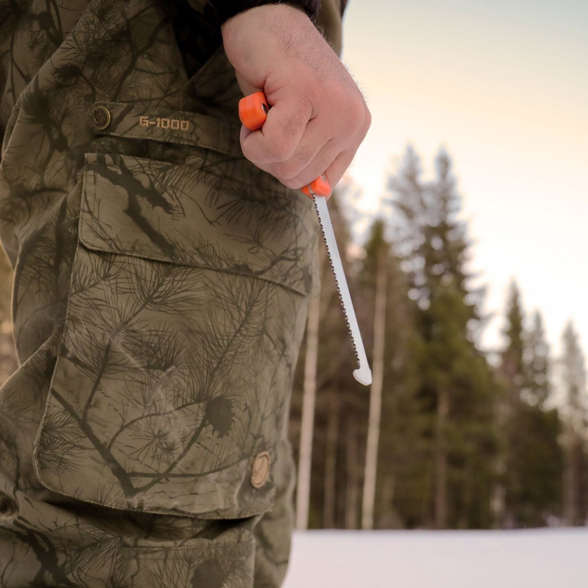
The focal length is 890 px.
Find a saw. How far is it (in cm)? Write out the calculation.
Position in the image: (318, 195)
Opposite edges: (257, 92), (370, 383)
Size in pixels = sqrt((370 - 257)**2 + (383 - 92)**2) = 312 px
True size ~ 23.4 cm
Depth = focal length * true size / size in pixels = 890 * 23.4 / 312 = 66.8 cm
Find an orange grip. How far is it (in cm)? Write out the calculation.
Position in the image: (256, 121)
Opposite edges: (243, 98), (324, 195)
Size in pixels = sqrt((324 - 243)**2 + (195 - 98)**2) = 126 px
True size ~ 8.7 cm
Depth = focal length * true size / size in pixels = 890 * 8.7 / 126 = 61.5 cm
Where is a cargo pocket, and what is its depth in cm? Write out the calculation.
Position in the image: (179, 340)
Opposite edges: (147, 510), (203, 171)
Size in pixels = sqrt((203 - 147)**2 + (510 - 171)**2) = 344 px
True size ~ 25.6 cm
Depth = focal length * true size / size in pixels = 890 * 25.6 / 344 = 66.2 cm
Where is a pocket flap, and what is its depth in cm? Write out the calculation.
Position in the image: (197, 220)
Opposite edges: (84, 191), (314, 248)
Size in pixels = sqrt((314 - 84)**2 + (248 - 191)**2) = 237 px
True size ~ 18.0 cm
Depth = focal length * true size / size in pixels = 890 * 18.0 / 237 = 67.6 cm
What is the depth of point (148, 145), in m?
0.68
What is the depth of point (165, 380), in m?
0.65
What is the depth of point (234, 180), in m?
0.70
